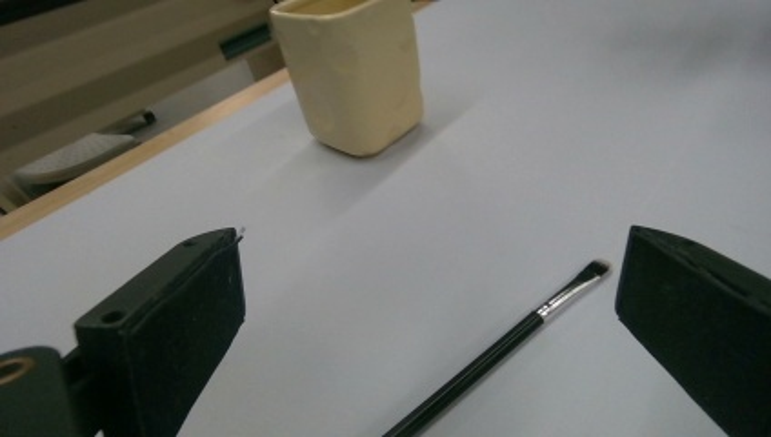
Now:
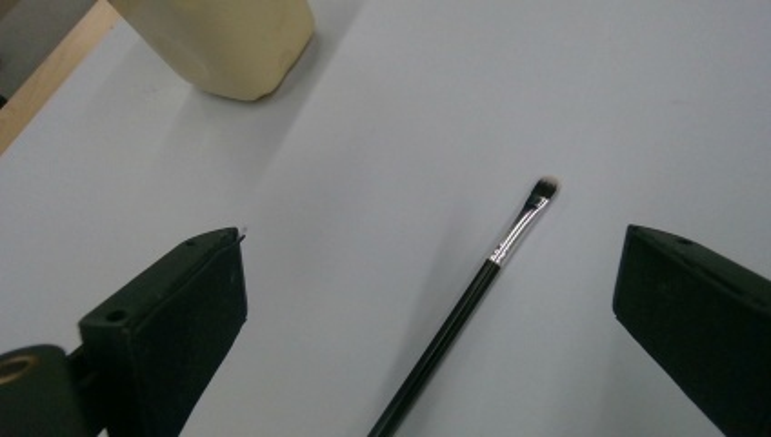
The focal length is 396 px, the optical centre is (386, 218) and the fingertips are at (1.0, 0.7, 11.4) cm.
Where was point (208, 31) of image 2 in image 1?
[347, 91]
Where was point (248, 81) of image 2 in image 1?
[360, 138]
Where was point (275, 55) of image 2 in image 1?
[387, 126]
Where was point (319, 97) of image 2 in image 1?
[411, 165]
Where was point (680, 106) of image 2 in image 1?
[739, 230]
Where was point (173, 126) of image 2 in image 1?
[287, 162]
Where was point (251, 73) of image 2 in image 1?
[365, 134]
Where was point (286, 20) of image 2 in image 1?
[403, 105]
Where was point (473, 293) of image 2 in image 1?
[514, 335]
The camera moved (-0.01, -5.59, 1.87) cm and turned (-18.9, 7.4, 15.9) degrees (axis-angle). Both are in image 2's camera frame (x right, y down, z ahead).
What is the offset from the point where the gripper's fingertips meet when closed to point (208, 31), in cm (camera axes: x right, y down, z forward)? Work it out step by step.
In image 1: (347, 91)
Lens distortion: small
Corrected for the turn = (347, 91) rotated by (18.9, -7.4, -15.9) degrees = (221, -54)
Parallax in y = -54 - 31 = -85 px
Pixels from centre = -54 - 218 = -272 px
Depth = (focal length · move down - pixels from centre · move ahead) / parallax = (396 · (-5.59) - (-272) · 1.87) / (-85) = (-2213.64 - (-508.64)) / (-85) = -1705 / (-85) = 20.1 cm
Right of the camera = (x - centre x) · depth / focal length = (208 - 386) · 20.1 / 396 = -9.0 cm
Down from the camera = (y - centre y) · depth / focal length = (31 - 218) · 20.1 / 396 = -9.5 cm
From the fingertips = (right, down, depth) - fingertips = (-9.0, -9.5, 20.1) - (1.0, 0.7, 11.4) = (-10.0, -10.2, 8.7) cm
Between the fingers? no
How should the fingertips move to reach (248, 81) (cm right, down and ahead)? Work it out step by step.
In image 1: (360, 138)
Lens distortion: small
Corrected for the turn = (360, 138) rotated by (18.9, -7.4, -15.9) degrees = (257, 5)
Parallax in y = 5 - 81 = -76 px
Pixels from centre = 5 - 218 = -213 px
Depth = (focal length · move down - pixels from centre · move ahead) / parallax = (396 · (-5.59) - (-213) · 1.87) / (-76) = (-2213.64 - (-398.31)) / (-76) = -1815.33 / (-76) = 23.9 cm
Right of the camera = (x - centre x) · depth / focal length = (248 - 386) · 23.9 / 396 = -8.3 cm
Down from the camera = (y - centre y) · depth / focal length = (81 - 218) · 23.9 / 396 = -8.3 cm
From the fingertips = (right, down, depth) - fingertips = (-8.3, -8.3, 23.9) - (1.0, 0.7, 11.4) = (-9.3, -9.0, 12.5) cm
Between the fingers? no
